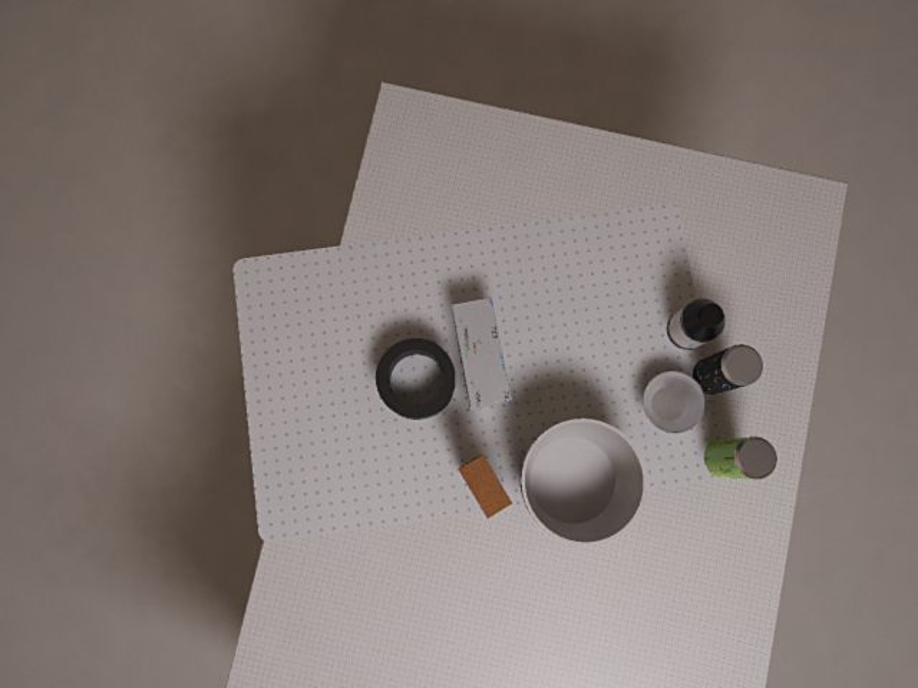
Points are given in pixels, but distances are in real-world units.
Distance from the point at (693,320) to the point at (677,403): 0.14 metres
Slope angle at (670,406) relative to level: 0°
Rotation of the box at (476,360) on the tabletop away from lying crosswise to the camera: 80°
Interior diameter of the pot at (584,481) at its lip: 0.15 metres
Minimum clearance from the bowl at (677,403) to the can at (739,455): 0.04 metres
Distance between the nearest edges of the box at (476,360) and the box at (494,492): 0.06 metres
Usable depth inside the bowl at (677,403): 0.03 metres
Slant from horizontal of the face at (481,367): 0°
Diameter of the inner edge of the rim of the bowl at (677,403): 0.08 metres
